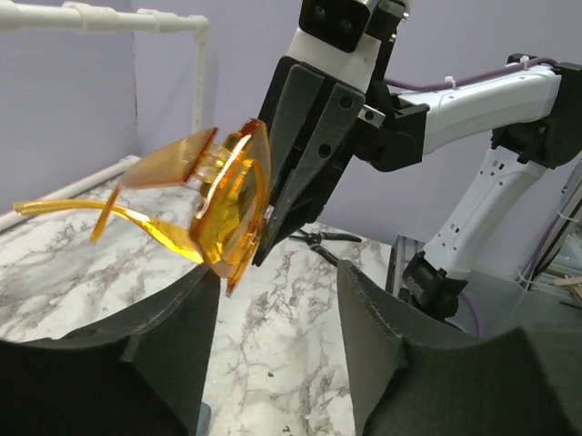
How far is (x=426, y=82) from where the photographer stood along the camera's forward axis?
711mm

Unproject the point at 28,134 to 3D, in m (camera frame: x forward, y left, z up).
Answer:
(0.685, 0.516, 0.170)

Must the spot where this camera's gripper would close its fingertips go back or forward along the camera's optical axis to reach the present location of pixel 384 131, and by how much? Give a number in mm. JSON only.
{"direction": "forward", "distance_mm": 169}

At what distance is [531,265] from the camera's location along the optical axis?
809 mm

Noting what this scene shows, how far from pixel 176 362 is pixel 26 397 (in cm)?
5.0

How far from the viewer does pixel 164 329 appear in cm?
8.6

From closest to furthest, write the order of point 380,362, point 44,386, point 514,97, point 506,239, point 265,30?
point 44,386 < point 380,362 < point 514,97 < point 265,30 < point 506,239

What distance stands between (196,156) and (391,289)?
26.39 inches

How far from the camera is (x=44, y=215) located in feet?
2.360

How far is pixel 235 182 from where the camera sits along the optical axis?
0.373 feet

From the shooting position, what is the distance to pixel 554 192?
74.5cm

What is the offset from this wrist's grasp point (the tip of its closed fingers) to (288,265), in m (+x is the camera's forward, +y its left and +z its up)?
(0.577, 0.004, -0.069)

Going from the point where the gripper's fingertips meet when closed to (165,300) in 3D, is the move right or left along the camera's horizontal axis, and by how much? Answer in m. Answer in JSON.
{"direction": "left", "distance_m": 0.029}

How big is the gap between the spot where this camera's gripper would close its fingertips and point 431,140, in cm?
27.7

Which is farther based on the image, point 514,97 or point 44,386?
point 514,97

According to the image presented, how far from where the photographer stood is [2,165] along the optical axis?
25.73 inches

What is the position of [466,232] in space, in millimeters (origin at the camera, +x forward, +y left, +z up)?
(506, -245, -14)

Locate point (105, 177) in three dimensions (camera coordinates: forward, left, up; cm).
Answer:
(87.5, 46.7, 11.1)

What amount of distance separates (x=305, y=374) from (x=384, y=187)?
0.492 metres

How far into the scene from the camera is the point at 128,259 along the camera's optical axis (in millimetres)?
657

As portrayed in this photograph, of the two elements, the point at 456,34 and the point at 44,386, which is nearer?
the point at 44,386

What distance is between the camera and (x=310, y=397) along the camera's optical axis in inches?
19.20

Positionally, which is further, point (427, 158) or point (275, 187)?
point (427, 158)

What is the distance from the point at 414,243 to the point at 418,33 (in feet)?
1.527

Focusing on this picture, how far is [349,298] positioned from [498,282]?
833 mm

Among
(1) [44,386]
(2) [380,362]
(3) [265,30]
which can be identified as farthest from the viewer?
(3) [265,30]

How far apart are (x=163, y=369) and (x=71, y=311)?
554 millimetres
